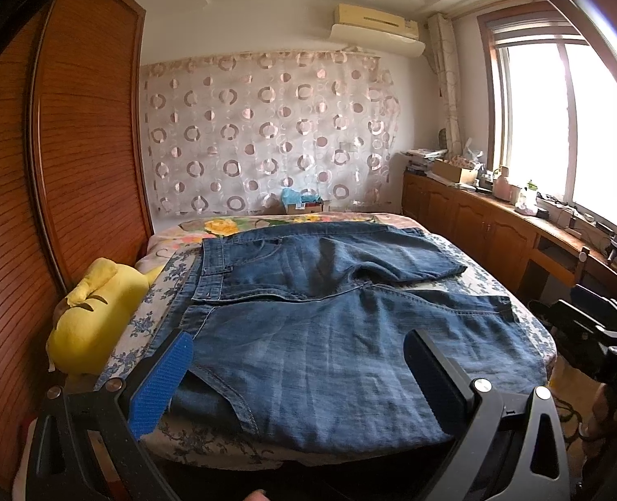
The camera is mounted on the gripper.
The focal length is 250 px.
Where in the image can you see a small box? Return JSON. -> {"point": [303, 203]}
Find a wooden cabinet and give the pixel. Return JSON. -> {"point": [483, 218]}
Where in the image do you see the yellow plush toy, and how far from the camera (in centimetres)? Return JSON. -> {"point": [95, 314], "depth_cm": 38.1}
